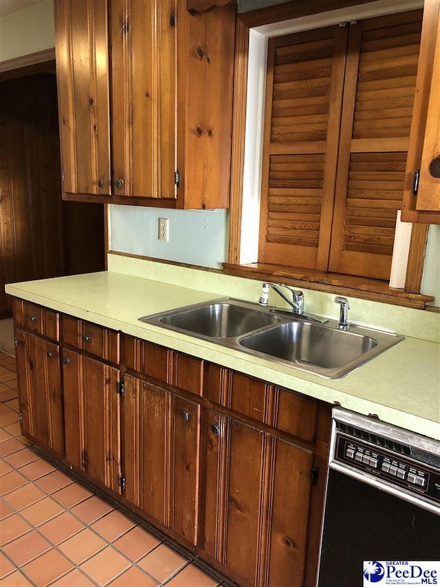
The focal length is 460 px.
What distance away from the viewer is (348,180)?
1868 millimetres

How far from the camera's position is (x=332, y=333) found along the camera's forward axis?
1732 millimetres

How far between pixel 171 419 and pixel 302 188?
3.66 feet

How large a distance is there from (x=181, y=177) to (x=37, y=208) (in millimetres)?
3447

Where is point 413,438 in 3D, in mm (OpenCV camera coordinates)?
(457, 343, 1086)

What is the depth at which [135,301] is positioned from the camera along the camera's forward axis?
2.04 metres

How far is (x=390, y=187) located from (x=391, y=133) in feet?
0.65

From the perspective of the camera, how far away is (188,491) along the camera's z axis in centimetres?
165

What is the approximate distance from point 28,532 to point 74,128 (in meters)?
1.82

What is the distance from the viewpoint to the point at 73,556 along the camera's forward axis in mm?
1764

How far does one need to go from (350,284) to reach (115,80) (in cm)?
133

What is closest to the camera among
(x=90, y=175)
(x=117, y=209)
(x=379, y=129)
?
(x=379, y=129)

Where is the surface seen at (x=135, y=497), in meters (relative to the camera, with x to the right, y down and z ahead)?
(-0.34, 0.83, 1.87)

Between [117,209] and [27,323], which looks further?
[117,209]

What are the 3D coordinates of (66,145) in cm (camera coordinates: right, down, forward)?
(-77, -74, 229)

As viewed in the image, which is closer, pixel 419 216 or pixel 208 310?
pixel 419 216

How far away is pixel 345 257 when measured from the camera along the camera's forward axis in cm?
193

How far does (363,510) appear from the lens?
1181 mm

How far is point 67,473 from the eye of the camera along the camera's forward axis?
228 cm

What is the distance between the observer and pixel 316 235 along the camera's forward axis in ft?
6.57

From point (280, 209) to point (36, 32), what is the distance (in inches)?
79.8

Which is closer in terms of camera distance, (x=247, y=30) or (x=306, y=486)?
(x=306, y=486)

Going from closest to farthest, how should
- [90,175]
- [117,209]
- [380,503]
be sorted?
1. [380,503]
2. [90,175]
3. [117,209]
